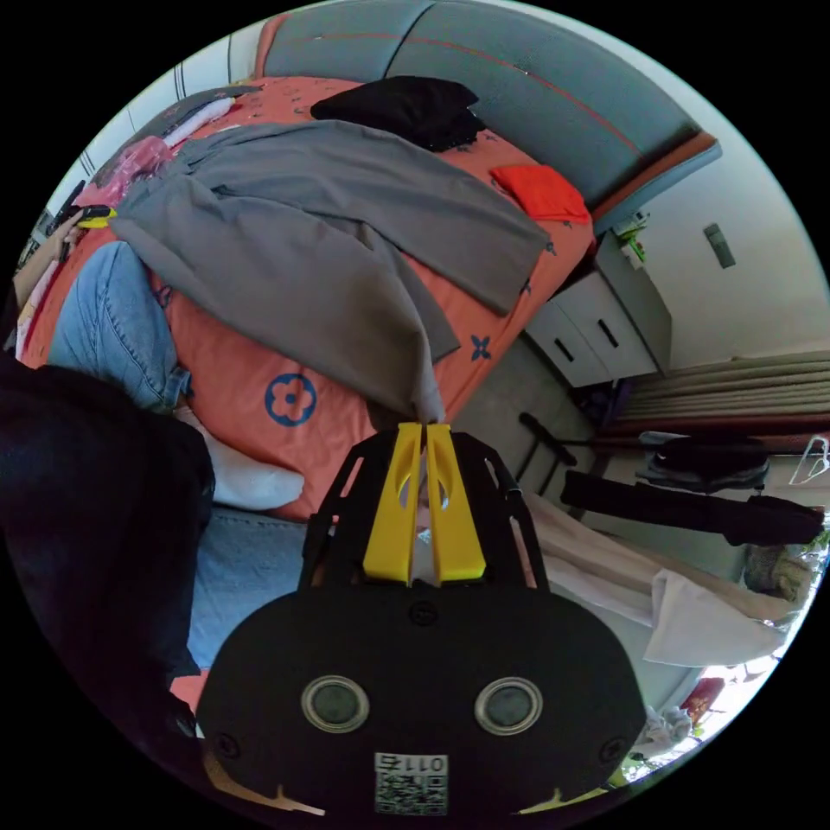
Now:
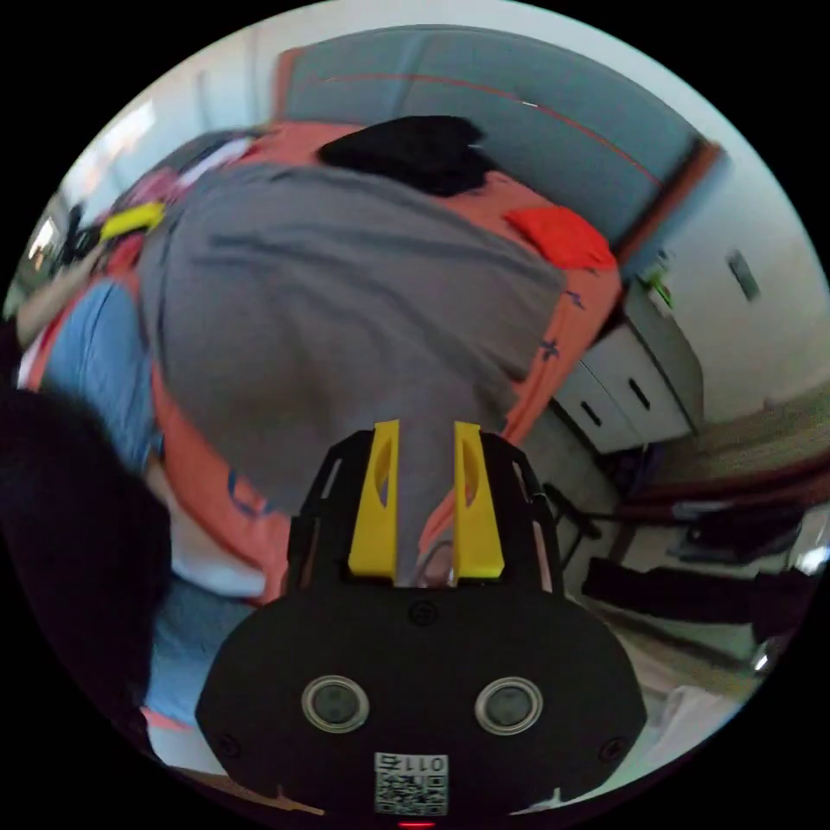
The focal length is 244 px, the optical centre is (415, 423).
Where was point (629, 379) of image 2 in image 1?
[599, 320]
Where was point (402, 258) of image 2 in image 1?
[401, 209]
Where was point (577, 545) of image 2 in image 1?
[554, 469]
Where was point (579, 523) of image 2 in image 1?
[556, 450]
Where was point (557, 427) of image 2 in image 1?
[532, 362]
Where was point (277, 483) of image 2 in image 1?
[312, 393]
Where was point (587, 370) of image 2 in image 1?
[561, 310]
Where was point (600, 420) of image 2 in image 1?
[572, 357]
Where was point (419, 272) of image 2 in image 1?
[417, 221]
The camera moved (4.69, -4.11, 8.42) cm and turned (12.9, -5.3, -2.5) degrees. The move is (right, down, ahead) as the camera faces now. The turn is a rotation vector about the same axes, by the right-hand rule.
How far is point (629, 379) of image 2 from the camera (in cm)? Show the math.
Same point in image 1: (599, 320)
Lens distortion: too large to triangulate
Depth ~ 63.6 cm
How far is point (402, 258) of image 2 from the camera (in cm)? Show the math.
Same point in image 1: (401, 209)
Lens distortion: too large to triangulate
Depth ~ 34.5 cm
